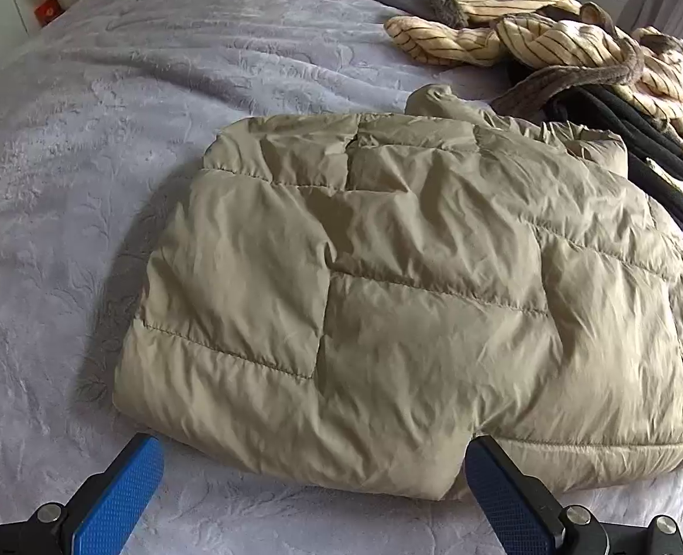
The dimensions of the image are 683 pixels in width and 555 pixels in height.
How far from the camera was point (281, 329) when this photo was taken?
0.196 m

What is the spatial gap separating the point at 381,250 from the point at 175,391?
0.144 metres

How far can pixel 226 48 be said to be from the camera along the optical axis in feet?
1.406

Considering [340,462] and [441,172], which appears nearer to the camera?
[340,462]

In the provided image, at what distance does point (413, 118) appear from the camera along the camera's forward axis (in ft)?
0.891

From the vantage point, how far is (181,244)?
217mm

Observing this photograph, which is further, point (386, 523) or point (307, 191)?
point (307, 191)

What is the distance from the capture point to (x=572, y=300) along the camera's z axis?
7.89 inches

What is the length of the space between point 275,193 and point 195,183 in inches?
2.51

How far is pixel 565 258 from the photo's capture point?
0.692ft

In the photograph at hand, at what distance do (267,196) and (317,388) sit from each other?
0.432ft

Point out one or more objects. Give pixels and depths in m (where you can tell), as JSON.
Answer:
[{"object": "bed", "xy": [14, 224], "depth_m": 0.253}, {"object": "beige quilted jacket", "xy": [396, 296], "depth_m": 0.205}, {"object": "cream striped garment", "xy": [542, 37]}]

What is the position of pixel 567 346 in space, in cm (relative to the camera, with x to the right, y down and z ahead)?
(14.2, 3.7, 19.2)

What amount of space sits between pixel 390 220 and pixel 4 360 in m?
0.317

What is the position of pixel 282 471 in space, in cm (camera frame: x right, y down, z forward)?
(-3.0, 10.1, 16.8)

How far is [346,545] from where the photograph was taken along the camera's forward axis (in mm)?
160

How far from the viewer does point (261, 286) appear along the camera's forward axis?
0.206 metres
